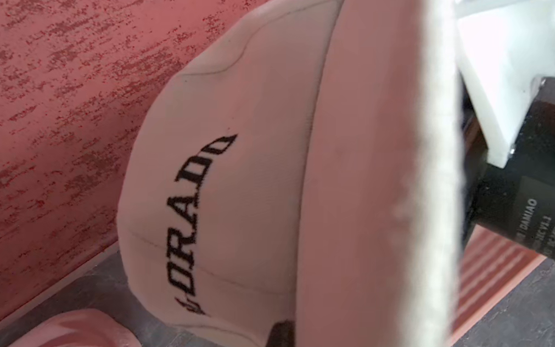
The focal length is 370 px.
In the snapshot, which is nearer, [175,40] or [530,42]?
[530,42]

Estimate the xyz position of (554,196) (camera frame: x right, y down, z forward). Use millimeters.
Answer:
(108, 8, 140)

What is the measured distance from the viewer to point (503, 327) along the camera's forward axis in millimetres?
409

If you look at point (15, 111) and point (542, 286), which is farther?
point (542, 286)

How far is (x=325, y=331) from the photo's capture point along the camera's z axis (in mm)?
68

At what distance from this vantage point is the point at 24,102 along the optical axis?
0.39m

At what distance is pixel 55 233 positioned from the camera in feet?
1.69

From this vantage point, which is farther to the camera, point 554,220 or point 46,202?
point 46,202

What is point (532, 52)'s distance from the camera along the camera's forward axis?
134 millimetres

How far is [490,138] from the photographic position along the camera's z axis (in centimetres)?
13.9

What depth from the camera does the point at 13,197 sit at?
45.2cm

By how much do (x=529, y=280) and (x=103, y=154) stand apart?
1.752 feet

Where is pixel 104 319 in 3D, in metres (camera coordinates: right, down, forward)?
(-0.197, 0.153, 0.462)

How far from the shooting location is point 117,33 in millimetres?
400

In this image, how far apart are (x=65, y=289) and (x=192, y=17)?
0.38 metres

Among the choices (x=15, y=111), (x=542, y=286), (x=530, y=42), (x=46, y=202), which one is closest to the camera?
(x=530, y=42)

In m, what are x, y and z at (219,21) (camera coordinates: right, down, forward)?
(-0.073, -0.182, 0.460)

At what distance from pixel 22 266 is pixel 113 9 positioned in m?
0.34

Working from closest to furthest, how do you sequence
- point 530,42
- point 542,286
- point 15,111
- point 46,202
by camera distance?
point 530,42 < point 15,111 < point 542,286 < point 46,202

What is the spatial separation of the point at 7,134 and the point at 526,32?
46.2cm

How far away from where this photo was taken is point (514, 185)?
146 millimetres

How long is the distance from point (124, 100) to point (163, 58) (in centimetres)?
6.6
